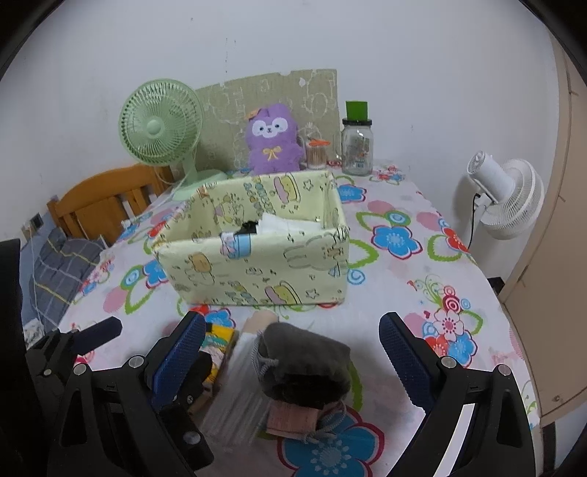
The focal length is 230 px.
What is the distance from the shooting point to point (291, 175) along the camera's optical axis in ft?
0.989

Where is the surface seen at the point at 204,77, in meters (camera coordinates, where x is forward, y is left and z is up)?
(0.475, 0.251, 0.504)

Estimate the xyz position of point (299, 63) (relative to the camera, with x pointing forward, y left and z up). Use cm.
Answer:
(45.6, -2.1, 50.7)

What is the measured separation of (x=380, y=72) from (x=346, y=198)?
1.371 feet

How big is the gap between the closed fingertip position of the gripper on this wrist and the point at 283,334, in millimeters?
37

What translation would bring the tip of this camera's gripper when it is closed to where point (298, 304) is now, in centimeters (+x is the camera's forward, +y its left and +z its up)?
(12.1, -0.7, -2.3)

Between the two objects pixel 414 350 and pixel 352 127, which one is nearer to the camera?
pixel 414 350

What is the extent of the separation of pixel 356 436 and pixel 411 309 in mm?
149

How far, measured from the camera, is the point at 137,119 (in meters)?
0.354

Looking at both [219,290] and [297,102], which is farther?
[297,102]

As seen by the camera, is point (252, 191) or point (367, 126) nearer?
point (252, 191)

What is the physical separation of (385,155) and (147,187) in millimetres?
828

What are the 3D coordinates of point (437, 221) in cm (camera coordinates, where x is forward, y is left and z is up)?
(34.7, -26.5, 5.4)

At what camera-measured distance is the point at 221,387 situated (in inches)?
6.74

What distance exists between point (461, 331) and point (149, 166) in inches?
34.30

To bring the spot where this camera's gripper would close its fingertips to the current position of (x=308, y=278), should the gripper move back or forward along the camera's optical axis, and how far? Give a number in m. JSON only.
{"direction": "forward", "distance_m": 0.085}

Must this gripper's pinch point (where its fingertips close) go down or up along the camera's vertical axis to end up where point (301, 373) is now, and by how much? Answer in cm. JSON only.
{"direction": "down", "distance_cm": 4.2}

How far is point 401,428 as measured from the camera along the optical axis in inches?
5.10

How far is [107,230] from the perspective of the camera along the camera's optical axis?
0.793 metres

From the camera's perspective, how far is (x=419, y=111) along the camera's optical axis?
0.503 m

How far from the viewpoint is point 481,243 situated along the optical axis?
0.796 meters

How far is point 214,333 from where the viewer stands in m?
0.197

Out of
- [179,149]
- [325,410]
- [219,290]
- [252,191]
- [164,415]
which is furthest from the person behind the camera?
[179,149]

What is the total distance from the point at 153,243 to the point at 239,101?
533mm

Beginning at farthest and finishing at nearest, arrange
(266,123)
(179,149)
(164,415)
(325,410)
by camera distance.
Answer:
1. (266,123)
2. (179,149)
3. (325,410)
4. (164,415)

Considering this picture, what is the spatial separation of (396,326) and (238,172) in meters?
0.642

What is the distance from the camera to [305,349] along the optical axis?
14.9 centimetres
